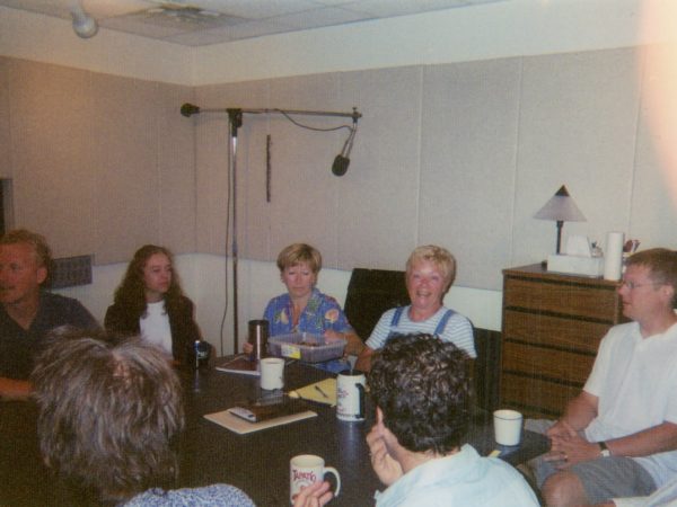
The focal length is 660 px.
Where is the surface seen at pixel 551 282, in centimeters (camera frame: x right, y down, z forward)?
(104, 14, 324)

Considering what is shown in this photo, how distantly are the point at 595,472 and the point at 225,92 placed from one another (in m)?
3.95

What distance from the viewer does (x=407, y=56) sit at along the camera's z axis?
4164mm

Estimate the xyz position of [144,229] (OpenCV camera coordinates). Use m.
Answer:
(-1.47, -0.18, 5.05)

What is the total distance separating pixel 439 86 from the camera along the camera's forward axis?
4.02 m

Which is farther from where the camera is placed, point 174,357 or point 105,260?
point 105,260

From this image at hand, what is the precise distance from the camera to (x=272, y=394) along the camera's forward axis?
91.8 inches

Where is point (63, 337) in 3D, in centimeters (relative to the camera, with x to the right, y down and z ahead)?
(-55, 17, 134)

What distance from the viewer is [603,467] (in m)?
2.25

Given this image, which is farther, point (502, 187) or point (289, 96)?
point (289, 96)

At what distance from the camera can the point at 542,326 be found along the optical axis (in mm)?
3270

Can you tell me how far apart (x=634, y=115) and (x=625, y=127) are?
2.8 inches

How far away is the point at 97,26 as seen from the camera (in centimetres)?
421

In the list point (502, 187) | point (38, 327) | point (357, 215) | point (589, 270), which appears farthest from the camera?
point (357, 215)

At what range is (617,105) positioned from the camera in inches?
134

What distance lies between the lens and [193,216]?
5453 mm

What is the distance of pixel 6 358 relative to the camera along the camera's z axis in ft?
8.52

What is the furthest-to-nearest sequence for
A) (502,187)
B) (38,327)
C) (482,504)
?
(502,187) → (38,327) → (482,504)

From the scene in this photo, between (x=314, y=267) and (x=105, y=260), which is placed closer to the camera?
(x=314, y=267)

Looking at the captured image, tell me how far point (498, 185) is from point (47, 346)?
296 cm

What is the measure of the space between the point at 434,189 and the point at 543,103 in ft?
2.68

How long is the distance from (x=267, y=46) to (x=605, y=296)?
3044 mm

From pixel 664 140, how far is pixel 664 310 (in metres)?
1.21
